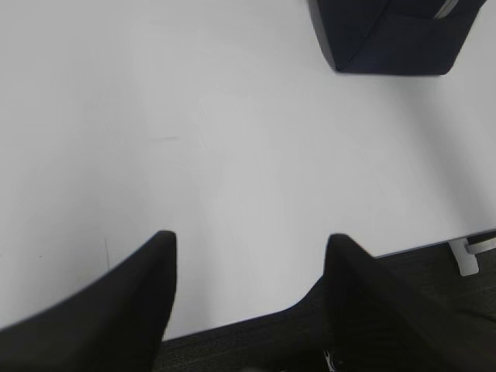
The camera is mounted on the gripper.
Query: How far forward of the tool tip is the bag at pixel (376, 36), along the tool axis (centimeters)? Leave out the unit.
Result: 30.2
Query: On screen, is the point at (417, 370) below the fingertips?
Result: yes
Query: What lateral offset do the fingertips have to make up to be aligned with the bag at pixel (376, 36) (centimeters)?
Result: 12.2 right
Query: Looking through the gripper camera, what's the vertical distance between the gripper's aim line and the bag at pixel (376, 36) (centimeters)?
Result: 6.2 up
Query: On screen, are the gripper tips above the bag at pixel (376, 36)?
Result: no
